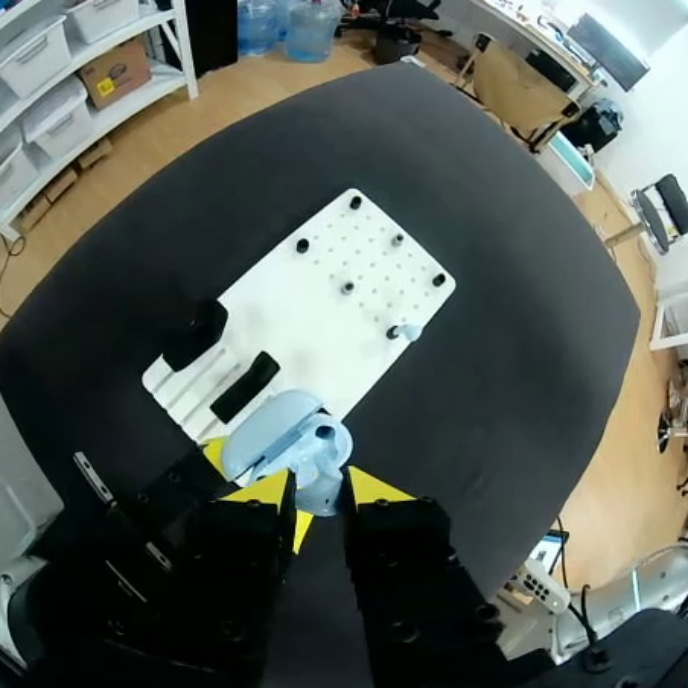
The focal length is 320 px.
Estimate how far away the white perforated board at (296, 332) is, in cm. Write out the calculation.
Real size ~ 15.7 cm
Endpoints: (243, 276), (360, 398)
Size in pixels = sqrt((360 - 243)**2 + (398 - 276)**2) = 169 px
Depth = focal length * real size / size in pixels = 320 * 15.7 / 169 = 29.7 cm
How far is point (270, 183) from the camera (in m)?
0.315
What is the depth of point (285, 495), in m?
0.095
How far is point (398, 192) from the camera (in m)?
0.338
